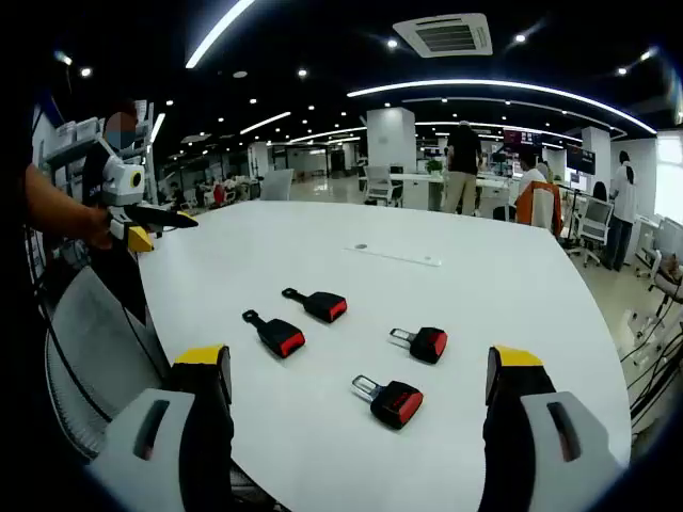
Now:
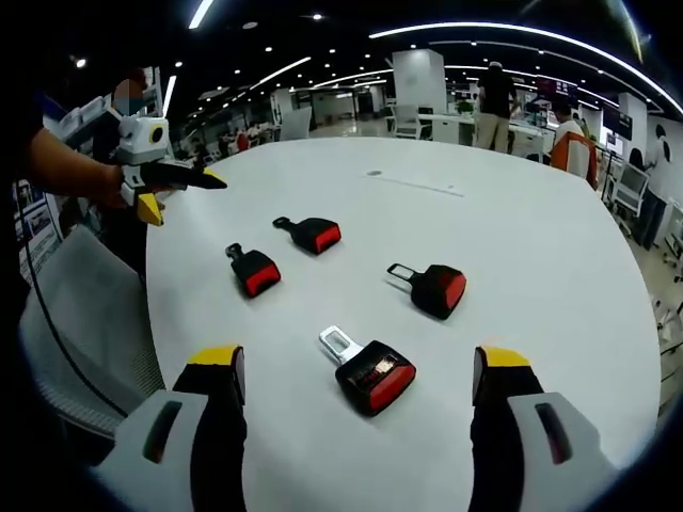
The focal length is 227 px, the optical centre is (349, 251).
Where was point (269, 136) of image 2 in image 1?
[245, 189]
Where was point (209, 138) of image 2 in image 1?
[187, 184]
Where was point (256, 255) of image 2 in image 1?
[281, 323]
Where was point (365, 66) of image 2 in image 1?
[340, 124]
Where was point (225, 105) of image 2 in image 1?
[205, 151]
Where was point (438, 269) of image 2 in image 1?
[426, 330]
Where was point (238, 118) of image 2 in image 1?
[215, 167]
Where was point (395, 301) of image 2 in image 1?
[397, 354]
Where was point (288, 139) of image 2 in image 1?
[269, 199]
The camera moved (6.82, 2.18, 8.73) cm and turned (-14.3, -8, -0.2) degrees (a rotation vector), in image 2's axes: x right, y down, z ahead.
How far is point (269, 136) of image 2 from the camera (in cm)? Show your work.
Same point in image 1: (245, 189)
Lens distortion: too large to triangulate
Estimated depth ≈ 511.5 cm
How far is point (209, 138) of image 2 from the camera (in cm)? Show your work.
Same point in image 1: (187, 184)
Lens distortion: too large to triangulate
Estimated depth ≈ 513.8 cm
